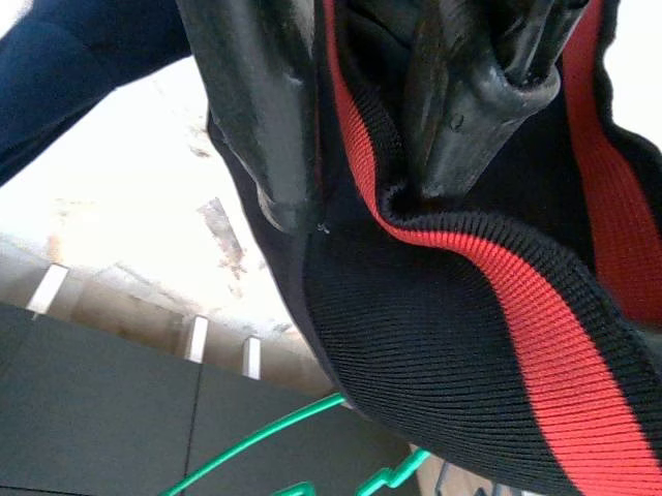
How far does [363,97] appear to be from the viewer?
0.251 feet

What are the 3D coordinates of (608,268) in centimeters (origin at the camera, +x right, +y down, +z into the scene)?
(6.1, 0.3, 9.1)

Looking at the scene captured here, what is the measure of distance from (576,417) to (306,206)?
0.212ft

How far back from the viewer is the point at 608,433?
0.217ft

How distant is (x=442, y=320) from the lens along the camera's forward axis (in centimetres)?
8.8

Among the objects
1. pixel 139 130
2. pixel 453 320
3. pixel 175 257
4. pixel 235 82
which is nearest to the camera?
pixel 235 82

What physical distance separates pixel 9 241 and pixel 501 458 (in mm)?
1195

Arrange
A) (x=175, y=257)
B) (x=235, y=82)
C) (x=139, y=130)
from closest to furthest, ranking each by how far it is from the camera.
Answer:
(x=235, y=82), (x=139, y=130), (x=175, y=257)

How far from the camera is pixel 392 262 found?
9.8 centimetres

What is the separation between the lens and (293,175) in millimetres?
78

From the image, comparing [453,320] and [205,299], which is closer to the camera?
[453,320]

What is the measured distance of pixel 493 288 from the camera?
0.079 metres

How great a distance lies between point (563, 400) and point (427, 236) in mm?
36

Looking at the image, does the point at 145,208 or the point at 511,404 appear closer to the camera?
the point at 511,404

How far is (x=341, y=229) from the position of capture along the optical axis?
107 millimetres

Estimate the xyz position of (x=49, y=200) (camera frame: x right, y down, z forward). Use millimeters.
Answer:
(-649, -117, 924)

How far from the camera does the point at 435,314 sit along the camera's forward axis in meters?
0.089

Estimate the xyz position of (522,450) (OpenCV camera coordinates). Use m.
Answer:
(0.035, 0.037, 0.077)

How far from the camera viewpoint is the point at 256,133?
0.218ft

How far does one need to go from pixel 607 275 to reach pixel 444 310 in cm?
3.7

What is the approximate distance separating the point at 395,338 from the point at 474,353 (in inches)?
0.72

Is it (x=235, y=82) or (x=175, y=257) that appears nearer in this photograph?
(x=235, y=82)
